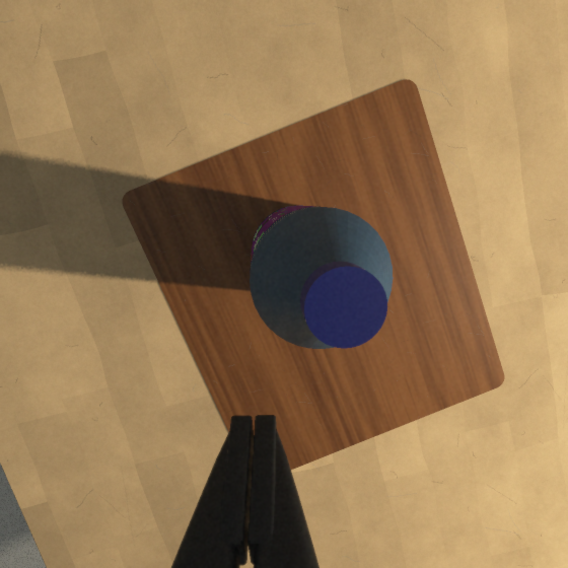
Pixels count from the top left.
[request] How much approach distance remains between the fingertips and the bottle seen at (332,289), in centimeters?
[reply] Estimated 4.4 cm.
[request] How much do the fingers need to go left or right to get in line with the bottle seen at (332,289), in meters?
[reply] 0.026 m right or so.
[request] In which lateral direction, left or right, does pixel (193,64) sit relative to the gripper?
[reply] Left, as far as I can tell.
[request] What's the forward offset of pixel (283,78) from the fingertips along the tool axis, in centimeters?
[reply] Around 25.7 cm to go.
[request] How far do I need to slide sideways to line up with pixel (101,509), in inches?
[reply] Approximately 5.7 in left.
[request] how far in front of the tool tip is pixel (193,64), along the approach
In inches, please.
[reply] I'd say 10.1 in.
